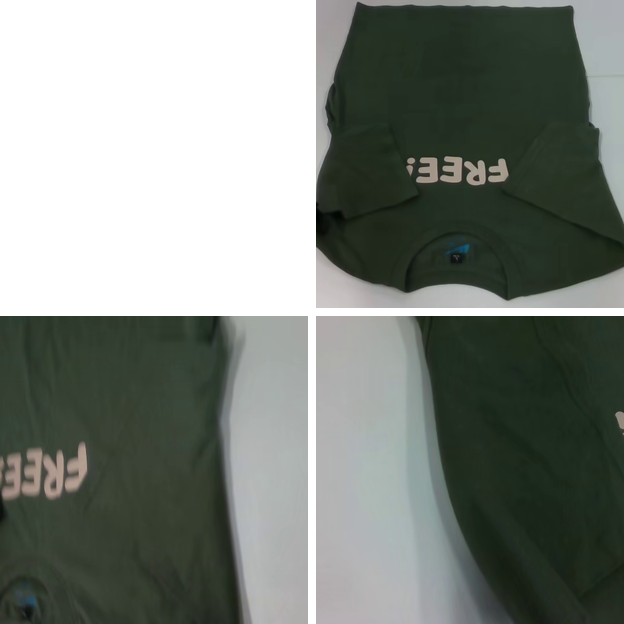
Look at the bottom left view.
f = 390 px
Seen from the camera, of pixel (11, 405) and the collar label at (26, 601) the further one is pixel (11, 405).
The depth at pixel (274, 524) is 27cm.
Going straight from pixel (108, 390) to the lettering at (42, 473) covers 13cm.
The actual distance between pixel (274, 524) and pixel (62, 436) is close to 26cm.
The camera is separated from the lettering at (42, 473) by 44cm.
By my estimate, pixel (288, 580) is 25cm from the camera.
The range from the camera to the shirt at (135, 400) is 37cm.
Looking at pixel (248, 540) and pixel (62, 436), what sits nearer the lens is pixel (248, 540).
